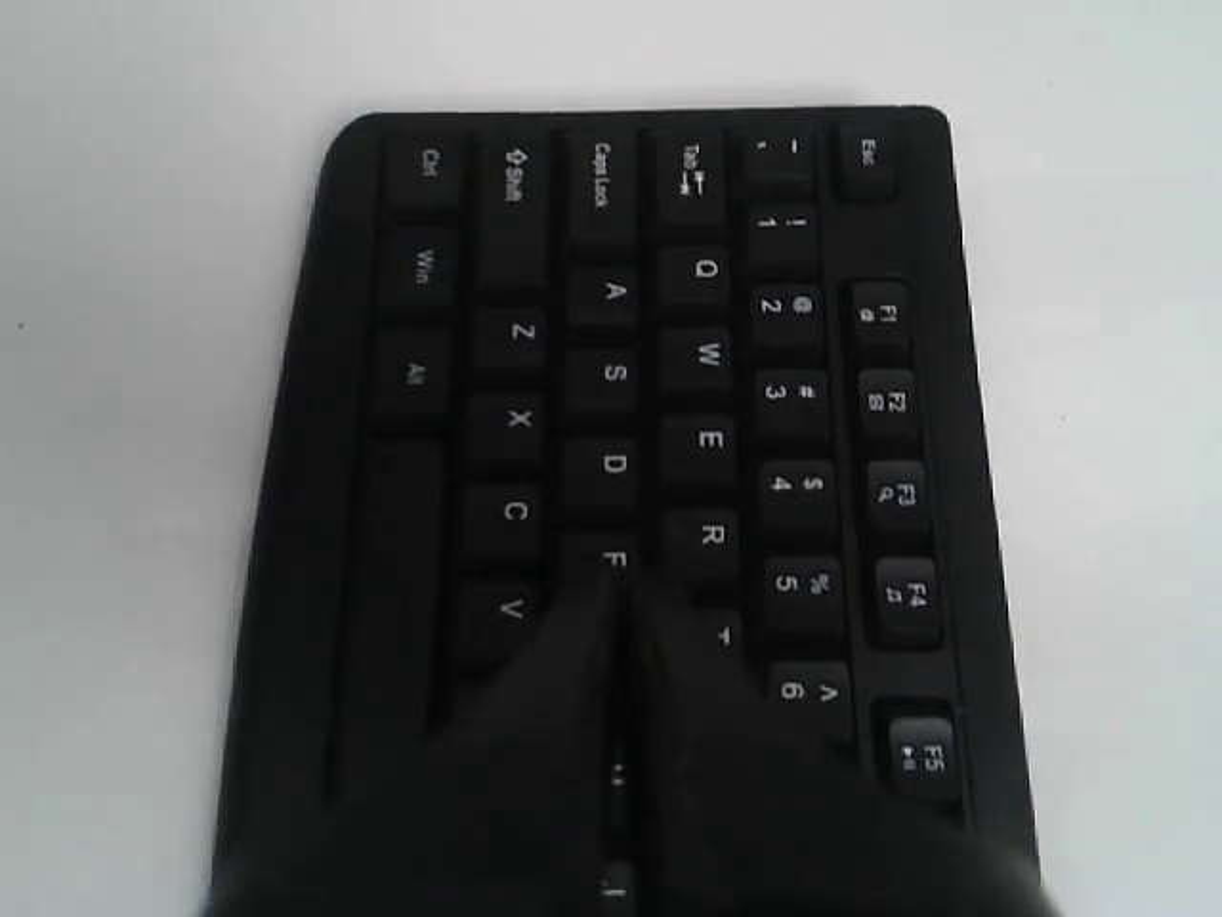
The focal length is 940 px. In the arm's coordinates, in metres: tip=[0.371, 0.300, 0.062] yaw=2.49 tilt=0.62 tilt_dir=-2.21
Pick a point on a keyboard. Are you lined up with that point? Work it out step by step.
Keyboard: at (625, 339)
Going straight down, the gripper lands at: (611, 678)
Gap right in the picture: about 0.001 m
Gap up in the picture: about 0.066 m
Picture right, in the arm's axes = (cos(yaw), sin(yaw)) = (cos(2.49), sin(2.49)) = (-0.795, 0.606)
Picture up, in the arm's axes = (-sin(yaw), cos(yaw)) = (-0.606, -0.795)
Move = gap right * picture right + gap up * picture up = 0.001 * (-0.795, 0.606) + 0.066 * (-0.606, -0.795) = (-0.041, -0.052) m
New position = tip + move = (0.371, 0.300) + (-0.041, -0.052) = (0.330, 0.248) m
Length of the move = sqrt((-0.041)^2 + (-0.052)^2) = 0.066 m
Lined up (within 0.02 m)? 0.066 >= 0.02, so no
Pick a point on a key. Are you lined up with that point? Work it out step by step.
Key: at (510, 209)
Going straight down, the gripper lands at: (611, 678)
Gap right in the picture: about -0.024 m
Gap up in the picture: about 0.095 m
Picture right, in the arm's axes = (cos(yaw), sin(yaw)) = (cos(2.49), sin(2.49)) = (-0.795, 0.606)
Picture up, in the arm's axes = (-sin(yaw), cos(yaw)) = (-0.606, -0.795)
Move = gap right * picture right + gap up * picture up = -0.024 * (-0.795, 0.606) + 0.095 * (-0.606, -0.795) = (-0.038, -0.090) m
New position = tip + move = (0.371, 0.300) + (-0.038, -0.090) = (0.333, 0.210) m
Length of the move = sqrt((-0.038)^2 + (-0.090)^2) = 0.098 m
Lined up (within 0.02 m)? 0.098 >= 0.02, so no
